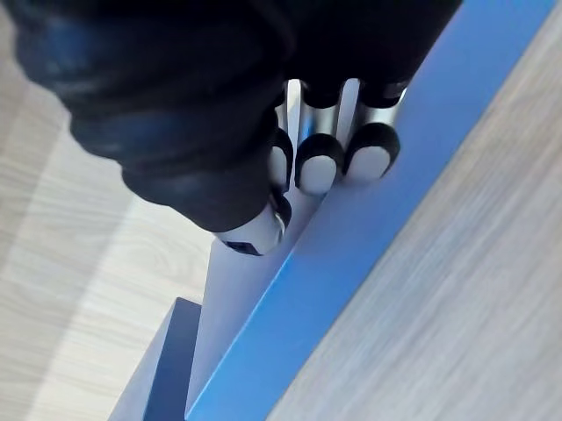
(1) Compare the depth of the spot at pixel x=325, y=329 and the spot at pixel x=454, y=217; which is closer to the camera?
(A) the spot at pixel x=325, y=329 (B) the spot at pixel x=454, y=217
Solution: B
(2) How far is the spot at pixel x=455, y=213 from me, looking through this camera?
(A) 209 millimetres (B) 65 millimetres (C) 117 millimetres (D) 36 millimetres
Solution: C
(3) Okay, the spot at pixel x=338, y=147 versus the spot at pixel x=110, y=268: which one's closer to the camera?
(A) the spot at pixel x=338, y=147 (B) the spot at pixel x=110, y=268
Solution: A
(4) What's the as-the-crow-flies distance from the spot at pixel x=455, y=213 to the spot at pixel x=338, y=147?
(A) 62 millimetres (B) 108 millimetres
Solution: A
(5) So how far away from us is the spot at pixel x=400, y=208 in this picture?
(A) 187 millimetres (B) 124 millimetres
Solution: B
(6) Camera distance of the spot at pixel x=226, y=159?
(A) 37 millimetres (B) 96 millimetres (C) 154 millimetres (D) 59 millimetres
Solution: D
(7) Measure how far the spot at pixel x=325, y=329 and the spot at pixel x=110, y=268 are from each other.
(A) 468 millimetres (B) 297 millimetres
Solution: B
